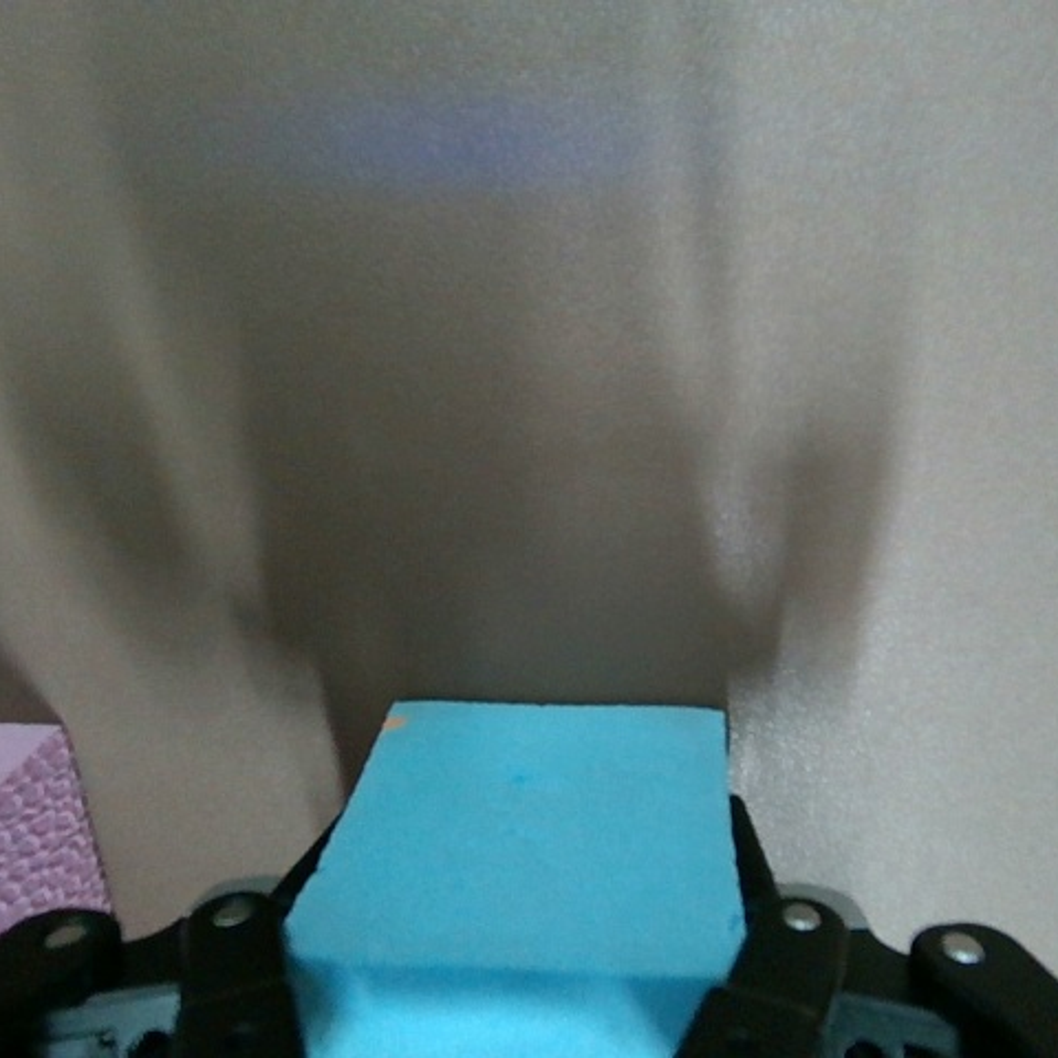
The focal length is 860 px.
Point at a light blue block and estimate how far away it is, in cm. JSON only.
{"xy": [519, 893], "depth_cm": 11.6}
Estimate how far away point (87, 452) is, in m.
0.143
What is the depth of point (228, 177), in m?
0.126
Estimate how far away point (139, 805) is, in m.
0.170
